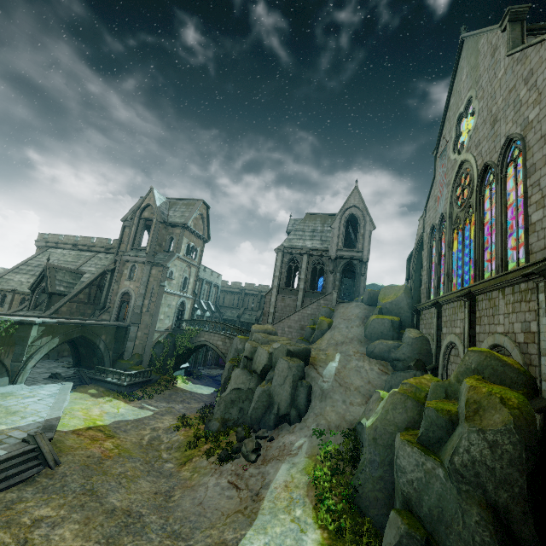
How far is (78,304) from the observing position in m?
32.6

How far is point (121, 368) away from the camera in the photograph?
28047 millimetres

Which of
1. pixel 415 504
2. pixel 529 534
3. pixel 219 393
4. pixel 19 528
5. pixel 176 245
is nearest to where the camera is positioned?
pixel 529 534

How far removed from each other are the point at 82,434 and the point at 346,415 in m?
15.9

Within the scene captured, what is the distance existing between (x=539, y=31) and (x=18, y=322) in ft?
122

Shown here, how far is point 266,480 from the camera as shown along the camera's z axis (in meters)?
13.1

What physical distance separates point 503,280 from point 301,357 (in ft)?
40.0

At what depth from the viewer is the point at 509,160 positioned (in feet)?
44.0

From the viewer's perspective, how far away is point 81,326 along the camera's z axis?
24.6 m

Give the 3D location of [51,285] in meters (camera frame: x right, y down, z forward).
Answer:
(-24.30, 1.36, 29.97)

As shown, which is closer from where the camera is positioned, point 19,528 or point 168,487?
point 19,528

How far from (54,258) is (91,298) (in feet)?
35.3

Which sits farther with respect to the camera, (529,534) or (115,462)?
(115,462)

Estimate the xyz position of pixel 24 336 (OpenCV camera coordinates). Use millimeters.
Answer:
(-18148, 4638, 19922)

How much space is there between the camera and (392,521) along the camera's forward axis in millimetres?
8578

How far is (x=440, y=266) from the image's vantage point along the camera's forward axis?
70.6ft

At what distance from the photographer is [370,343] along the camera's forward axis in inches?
914

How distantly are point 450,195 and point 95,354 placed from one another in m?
35.0

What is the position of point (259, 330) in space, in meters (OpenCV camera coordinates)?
(-1.22, 5.32, 25.22)

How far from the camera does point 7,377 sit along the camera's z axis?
19266 millimetres

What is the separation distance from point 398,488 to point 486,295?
978 cm

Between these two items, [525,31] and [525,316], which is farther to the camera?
[525,31]

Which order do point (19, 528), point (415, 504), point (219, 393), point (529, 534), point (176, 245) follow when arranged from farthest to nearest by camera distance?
point (176, 245), point (219, 393), point (19, 528), point (415, 504), point (529, 534)
